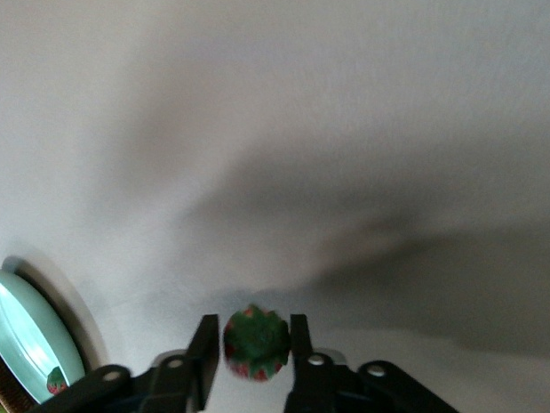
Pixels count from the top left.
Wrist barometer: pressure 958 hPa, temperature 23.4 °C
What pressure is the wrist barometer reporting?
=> 958 hPa
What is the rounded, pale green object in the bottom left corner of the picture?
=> A mint-green plate or dish
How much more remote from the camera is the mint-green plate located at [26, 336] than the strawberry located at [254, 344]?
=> around 27.2 centimeters
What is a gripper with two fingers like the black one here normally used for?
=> It is used for grasping, holding and moving objects.
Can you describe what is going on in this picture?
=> A black two-fingered gripper has a red strawberry with a green leafy top between its fingertips, above a pale, whitish surface. At the lower left is part of a mint-green dish with another strawberry visible at its edge. Soft shadows fall across the surface.
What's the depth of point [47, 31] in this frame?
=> around 19.8 centimeters
